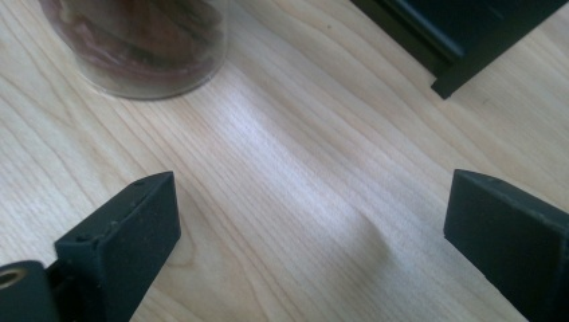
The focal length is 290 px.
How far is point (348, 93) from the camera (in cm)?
13.5
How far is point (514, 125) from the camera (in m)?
0.148
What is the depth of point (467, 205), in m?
0.080
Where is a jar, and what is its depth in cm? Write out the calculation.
Location: (146, 44)
Endpoints: (71, 49), (226, 49)
Size in pixels = 226 - 71 = 155 px
Real size ~ 5.4 cm
Distance from the camera = focal length * real size / size in pixels = 290 * 5.4 / 155 = 10.1 cm
